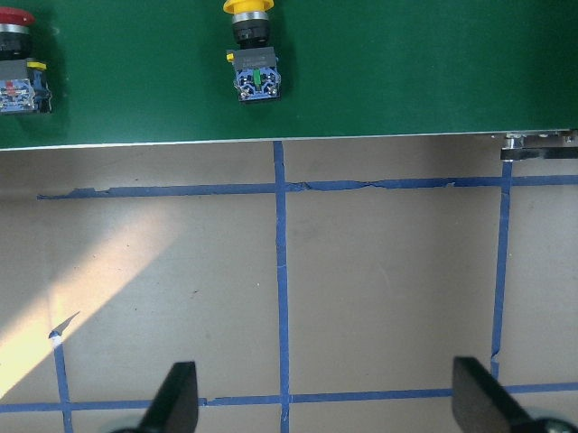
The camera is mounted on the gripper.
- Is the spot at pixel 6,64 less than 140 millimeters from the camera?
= no
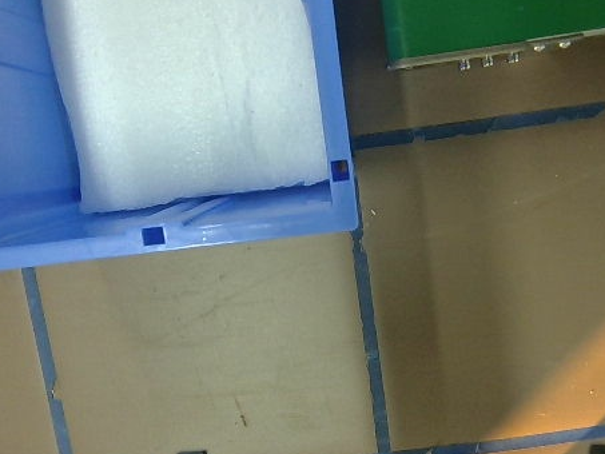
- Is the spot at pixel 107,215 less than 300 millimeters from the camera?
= no
